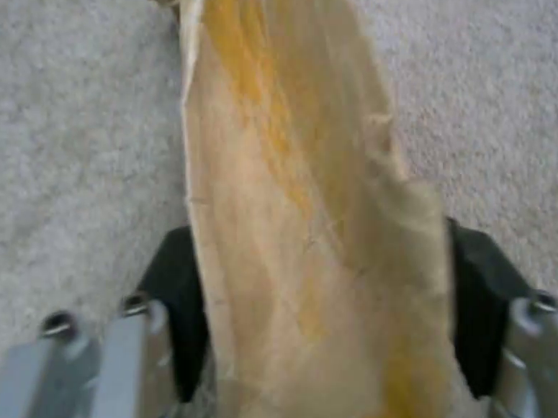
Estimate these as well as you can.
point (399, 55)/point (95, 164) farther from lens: point (399, 55)
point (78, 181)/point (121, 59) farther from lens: point (121, 59)
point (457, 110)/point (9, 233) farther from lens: point (457, 110)
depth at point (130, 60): 16 cm
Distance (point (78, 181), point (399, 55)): 16 cm
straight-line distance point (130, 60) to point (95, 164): 4 cm
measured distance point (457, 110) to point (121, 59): 16 cm
